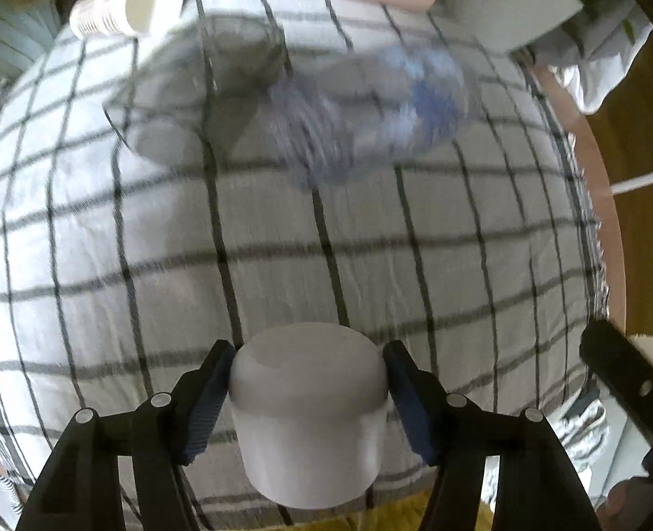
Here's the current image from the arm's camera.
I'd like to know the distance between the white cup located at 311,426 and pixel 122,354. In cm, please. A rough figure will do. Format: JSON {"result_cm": 12}
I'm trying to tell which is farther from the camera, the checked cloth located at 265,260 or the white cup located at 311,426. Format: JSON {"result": "checked cloth"}
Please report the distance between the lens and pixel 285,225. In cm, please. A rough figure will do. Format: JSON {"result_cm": 15}
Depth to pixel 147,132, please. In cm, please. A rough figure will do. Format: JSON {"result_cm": 14}
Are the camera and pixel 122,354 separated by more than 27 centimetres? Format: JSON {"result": false}
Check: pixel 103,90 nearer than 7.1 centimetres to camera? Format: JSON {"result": false}
